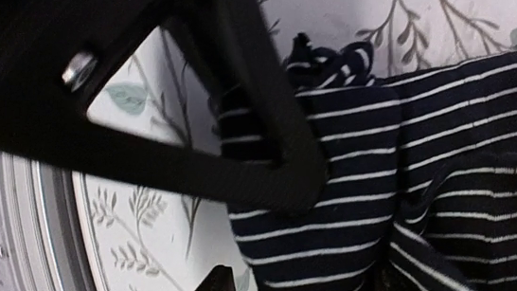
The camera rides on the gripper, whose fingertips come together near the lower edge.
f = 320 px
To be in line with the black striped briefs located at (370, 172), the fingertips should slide 1.7 centimeters to the right.
